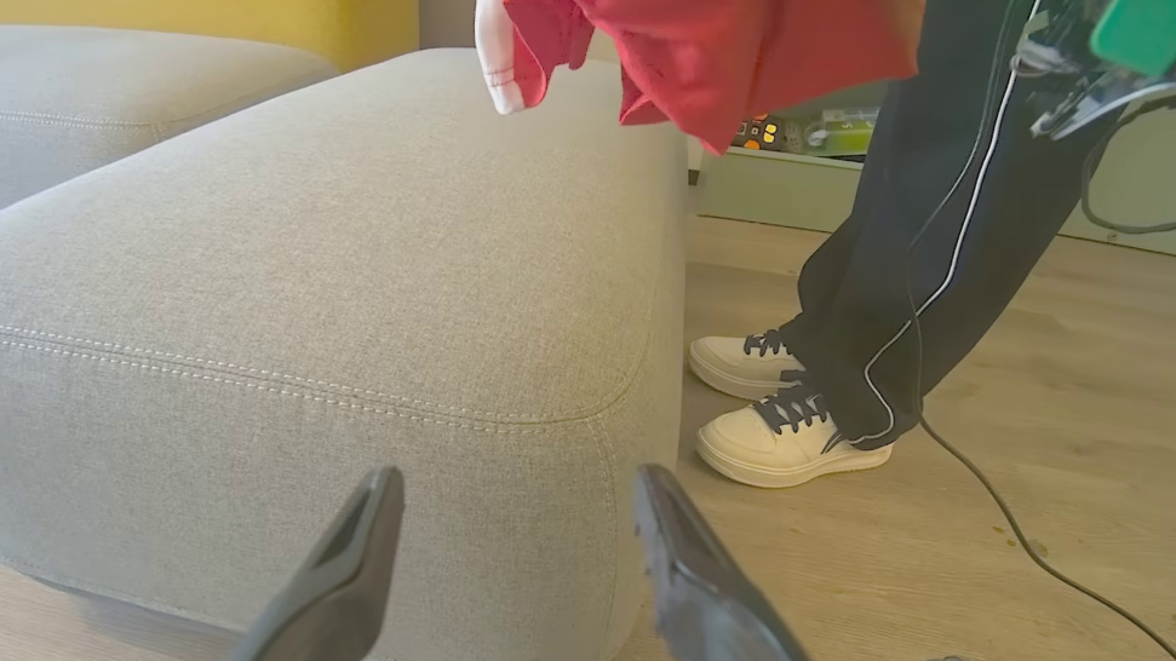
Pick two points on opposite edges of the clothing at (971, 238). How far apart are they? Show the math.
True span ≈ 19.3 cm
Opposite edges: (859, 187), (1032, 267)
Apparent span = √((1032 − 859)² + (267 − 187)²) = 191 px
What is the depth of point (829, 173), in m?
1.477
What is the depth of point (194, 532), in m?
0.380
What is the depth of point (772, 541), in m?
0.724
